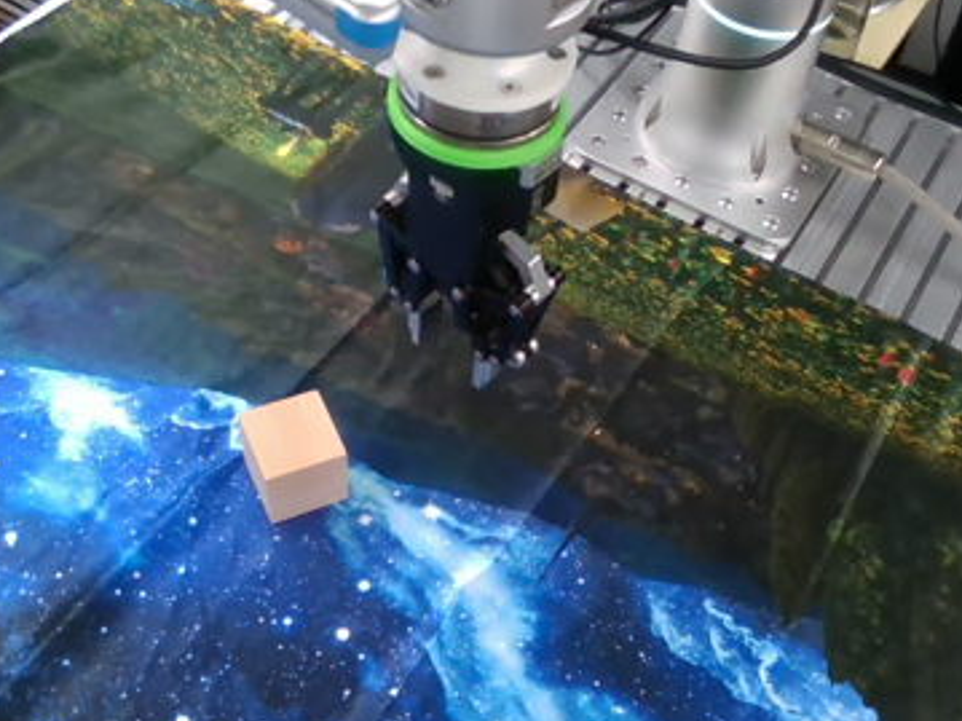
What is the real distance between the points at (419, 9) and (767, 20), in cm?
55.8
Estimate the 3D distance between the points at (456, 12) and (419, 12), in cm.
1.9
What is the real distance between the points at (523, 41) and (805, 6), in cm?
54.6
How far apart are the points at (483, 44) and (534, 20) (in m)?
0.024
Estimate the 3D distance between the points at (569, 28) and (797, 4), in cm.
52.0
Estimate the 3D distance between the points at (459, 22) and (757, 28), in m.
0.559
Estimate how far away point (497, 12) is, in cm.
51.1
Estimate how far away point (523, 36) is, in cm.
52.3
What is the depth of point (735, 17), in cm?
101.5
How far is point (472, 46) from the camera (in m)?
0.528
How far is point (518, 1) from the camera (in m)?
0.509
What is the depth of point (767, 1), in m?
0.992
